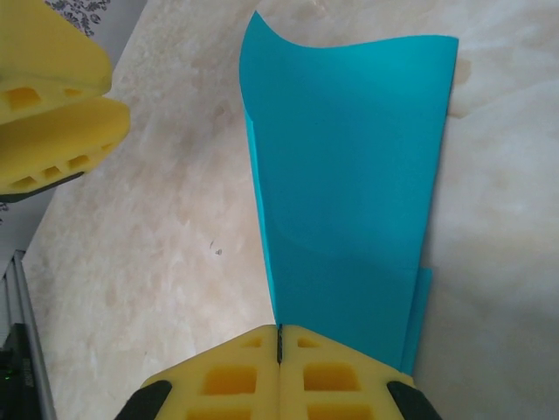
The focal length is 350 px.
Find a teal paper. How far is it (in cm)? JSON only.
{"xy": [346, 120], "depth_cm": 14.7}
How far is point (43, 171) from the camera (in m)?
0.153
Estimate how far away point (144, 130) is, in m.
0.341
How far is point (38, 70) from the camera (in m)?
0.100
